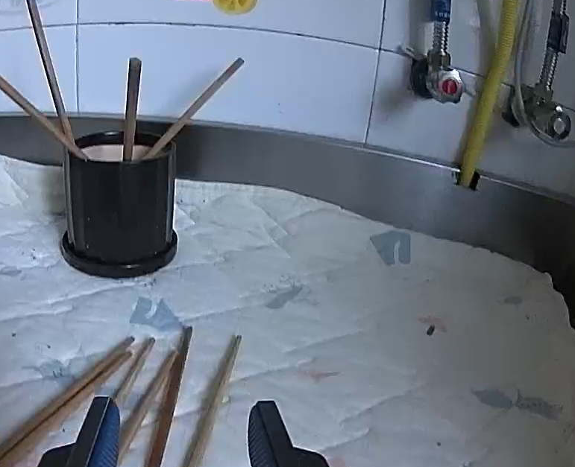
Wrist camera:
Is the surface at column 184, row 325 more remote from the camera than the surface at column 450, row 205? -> Nope
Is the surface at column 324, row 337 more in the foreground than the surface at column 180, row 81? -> Yep
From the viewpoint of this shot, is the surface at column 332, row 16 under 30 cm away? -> Nope
